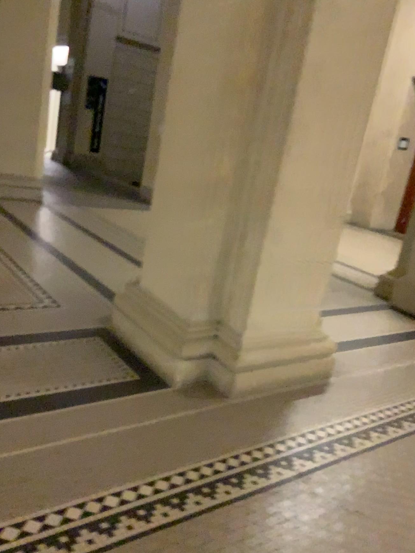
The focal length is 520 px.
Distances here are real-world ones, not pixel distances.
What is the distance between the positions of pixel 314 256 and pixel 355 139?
609 millimetres

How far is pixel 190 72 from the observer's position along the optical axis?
2376 mm

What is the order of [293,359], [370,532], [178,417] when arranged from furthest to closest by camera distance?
[293,359]
[178,417]
[370,532]

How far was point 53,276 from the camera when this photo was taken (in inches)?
144

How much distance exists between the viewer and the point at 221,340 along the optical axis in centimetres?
248

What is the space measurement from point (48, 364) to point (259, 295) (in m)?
1.03

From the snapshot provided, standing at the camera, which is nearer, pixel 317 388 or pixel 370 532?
pixel 370 532

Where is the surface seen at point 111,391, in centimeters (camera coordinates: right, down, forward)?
(-42, 50, 227)

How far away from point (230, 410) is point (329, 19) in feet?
5.70

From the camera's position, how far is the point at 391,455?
216 cm

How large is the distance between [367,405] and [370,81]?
1572 mm

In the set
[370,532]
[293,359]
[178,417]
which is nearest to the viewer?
[370,532]

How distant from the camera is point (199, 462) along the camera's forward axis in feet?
6.18

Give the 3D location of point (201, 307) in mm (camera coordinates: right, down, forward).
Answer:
(-26, 147, 2490)

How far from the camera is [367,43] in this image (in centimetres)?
233

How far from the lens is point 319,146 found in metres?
2.37

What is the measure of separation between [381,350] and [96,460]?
2219 mm

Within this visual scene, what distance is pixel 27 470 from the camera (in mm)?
1689

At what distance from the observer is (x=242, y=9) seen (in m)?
2.15

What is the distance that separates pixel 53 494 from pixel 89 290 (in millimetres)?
2019

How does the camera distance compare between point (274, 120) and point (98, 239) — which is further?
point (98, 239)

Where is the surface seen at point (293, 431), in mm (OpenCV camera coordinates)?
(365, 661, 2204)
